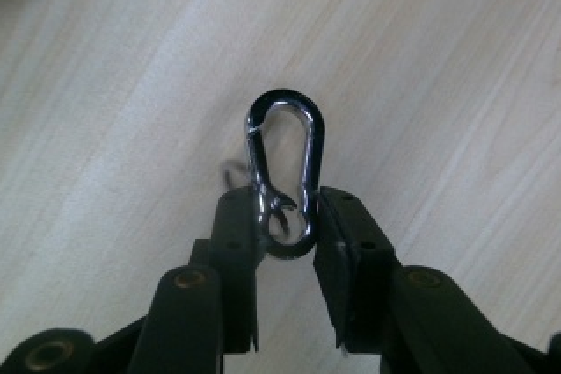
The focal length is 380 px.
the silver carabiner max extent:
4.6 centimetres
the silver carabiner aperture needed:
2.0 centimetres
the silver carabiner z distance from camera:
10.0 centimetres
